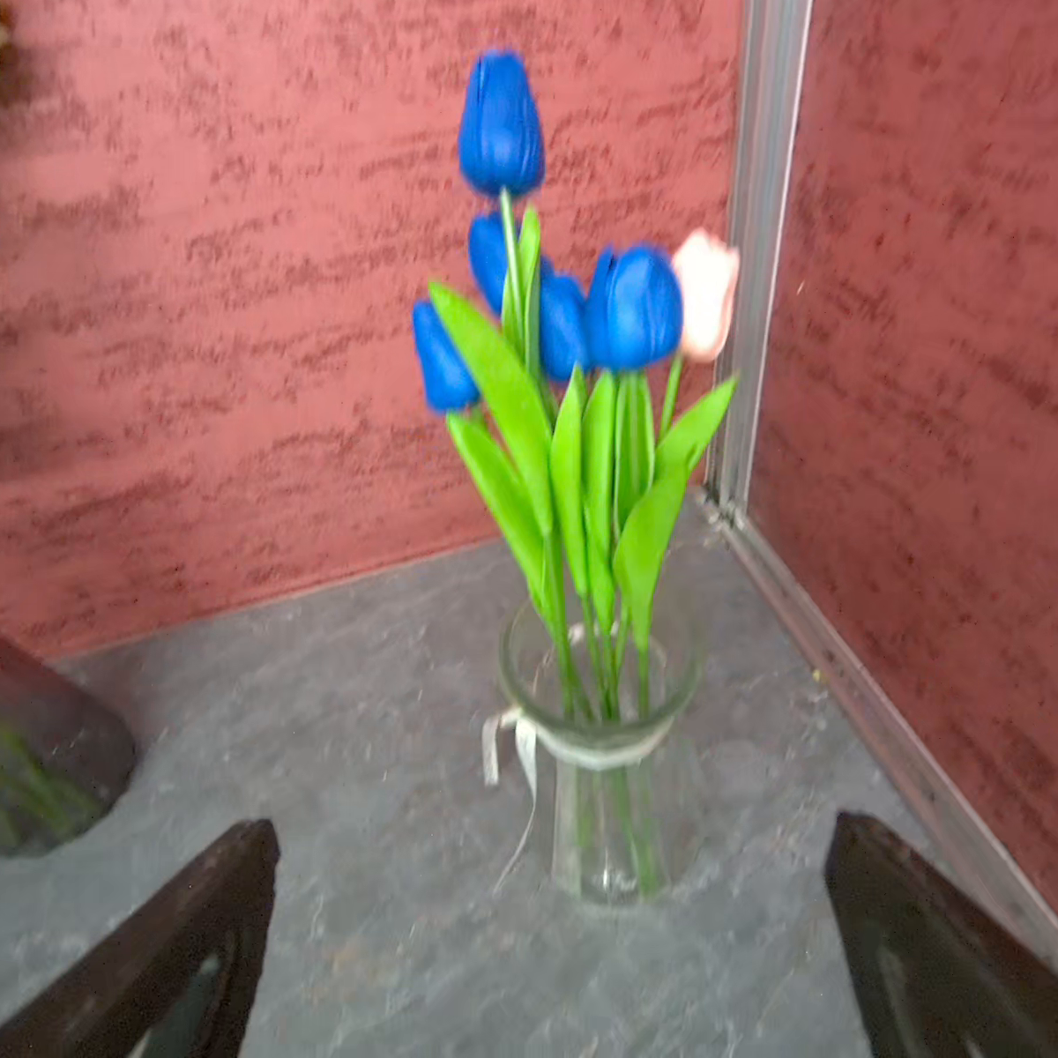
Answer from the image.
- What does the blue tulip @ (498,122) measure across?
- Around 2.9 cm.
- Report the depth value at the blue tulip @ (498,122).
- Around 21.6 cm.
